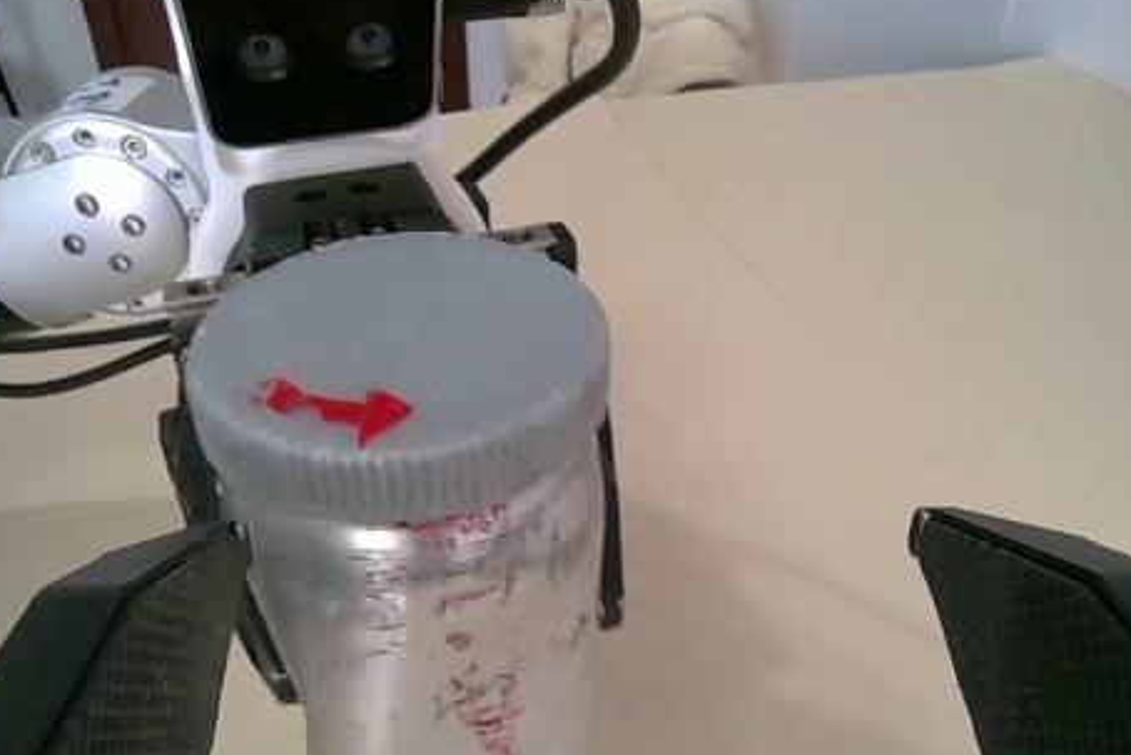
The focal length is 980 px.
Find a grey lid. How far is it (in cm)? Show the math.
Position in the image: (472, 330)
Opposite edges: (185, 378), (606, 378)
Apparent size = 606 - 185 = 421 px
True size ≈ 4.5 cm
Distance = focal length · true size / apparent size = 980 · 4.5 / 421 = 10.5 cm
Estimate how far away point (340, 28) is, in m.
0.162
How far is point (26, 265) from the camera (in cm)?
24.5
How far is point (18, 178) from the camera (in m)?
0.237
